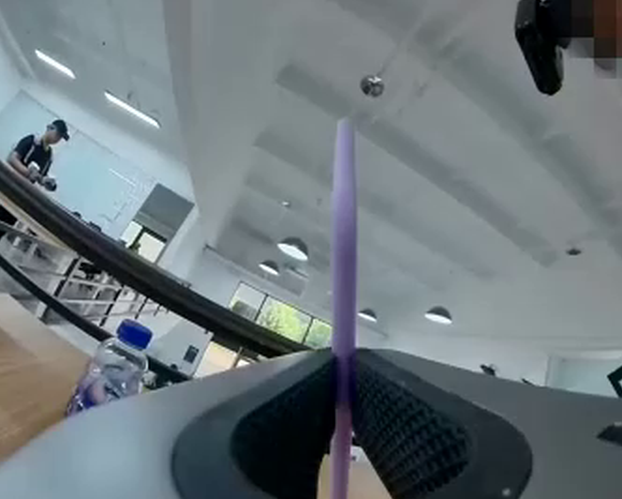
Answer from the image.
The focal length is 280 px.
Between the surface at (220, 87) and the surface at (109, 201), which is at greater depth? the surface at (109, 201)
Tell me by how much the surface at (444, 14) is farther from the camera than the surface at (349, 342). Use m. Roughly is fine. about 1.6 m
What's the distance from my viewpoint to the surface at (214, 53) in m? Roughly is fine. about 1.7 m
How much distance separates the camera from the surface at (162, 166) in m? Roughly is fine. about 4.9 m
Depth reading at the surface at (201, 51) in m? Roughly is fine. about 1.6 m
